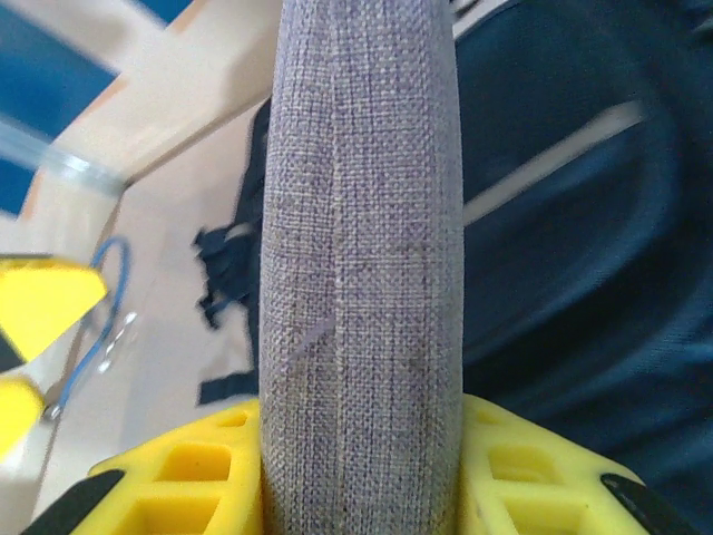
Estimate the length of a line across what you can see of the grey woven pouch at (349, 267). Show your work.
Physical size ≈ 3.0 cm
Opposite edges: (261, 267), (462, 267)
Size in pixels = 462 - 261 = 201 px
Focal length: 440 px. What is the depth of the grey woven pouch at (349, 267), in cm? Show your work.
Depth = focal length · physical size / size in pixels = 440 · 3.0 / 201 = 6.6 cm
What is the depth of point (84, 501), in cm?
5.6
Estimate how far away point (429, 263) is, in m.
0.061
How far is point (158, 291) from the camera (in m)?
0.600
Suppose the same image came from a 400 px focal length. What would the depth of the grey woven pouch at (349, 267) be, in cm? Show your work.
Depth = focal length · physical size / size in pixels = 400 · 3.0 / 201 = 6.0 cm
